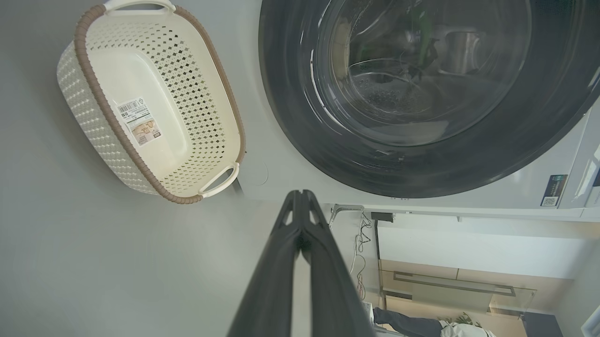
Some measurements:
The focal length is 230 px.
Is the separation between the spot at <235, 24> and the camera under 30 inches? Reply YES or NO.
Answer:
YES
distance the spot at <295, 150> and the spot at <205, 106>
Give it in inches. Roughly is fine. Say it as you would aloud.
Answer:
eight inches
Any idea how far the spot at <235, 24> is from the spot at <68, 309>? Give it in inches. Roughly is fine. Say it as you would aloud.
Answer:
twenty-one inches
